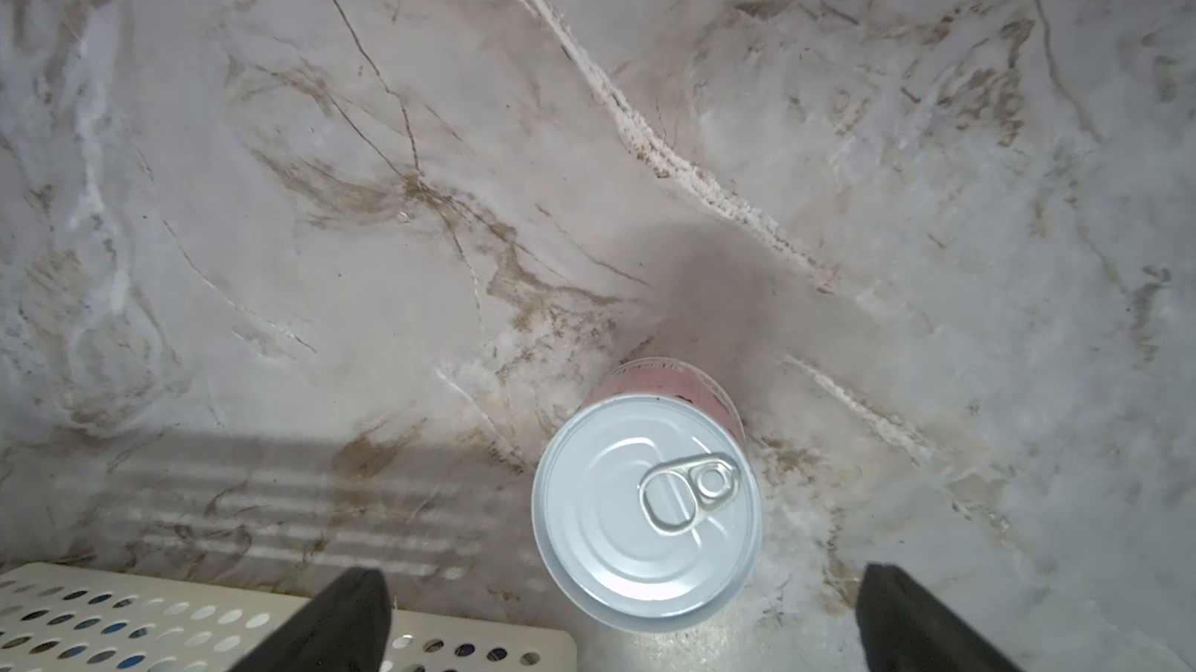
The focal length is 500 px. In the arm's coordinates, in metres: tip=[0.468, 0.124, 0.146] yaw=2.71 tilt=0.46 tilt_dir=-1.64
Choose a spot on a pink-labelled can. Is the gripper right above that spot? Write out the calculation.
Pink-labelled can: pixel (644, 487)
Where the gripper would land: (665, 469)
Error right in the picture: about -0.007 m
Error up in the picture: about -0.006 m
Picture right, in the arm's axes = (cos(yaw), sin(yaw)) = (cos(2.71), sin(2.71)) = (-0.908, 0.418)
Picture up, in the arm's axes = (-sin(yaw), cos(yaw)) = (-0.418, -0.908)
Move = error right * picture right + error up * picture up = -0.007 * (-0.908, 0.418) + (-0.006) * (-0.418, -0.908) = (0.009, 0.003) m
Goal = tip + move = (0.468, 0.124) + (0.009, 0.003) = (0.477, 0.127) m
Length of the move = sqrt(0.009^2 + 0.003^2) = 0.009 m
Lined up (within 0.02 m)? 0.009 < 0.02, so yes
